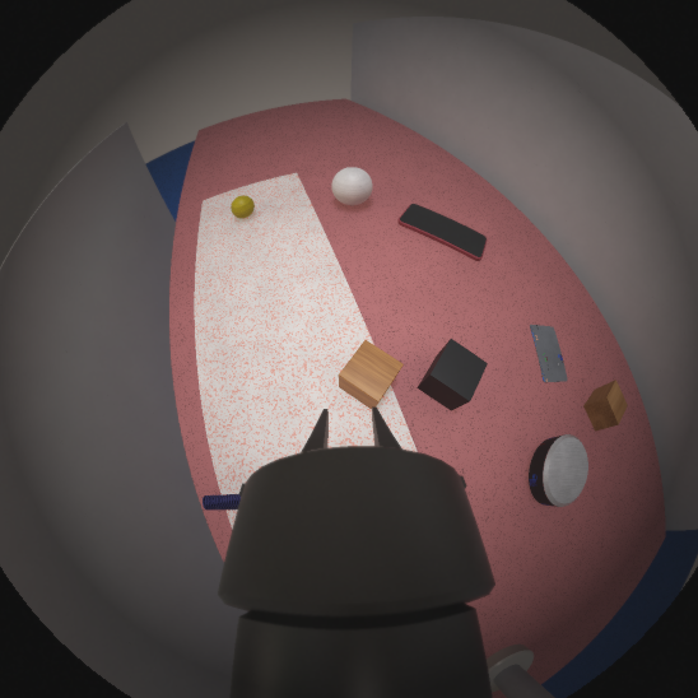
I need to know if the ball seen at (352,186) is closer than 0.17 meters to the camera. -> No.
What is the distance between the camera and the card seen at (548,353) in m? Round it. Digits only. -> 0.28
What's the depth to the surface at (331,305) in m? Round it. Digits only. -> 0.30
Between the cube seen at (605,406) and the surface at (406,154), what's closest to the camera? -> cube seen at (605,406)
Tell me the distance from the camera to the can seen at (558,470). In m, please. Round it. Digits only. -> 0.19
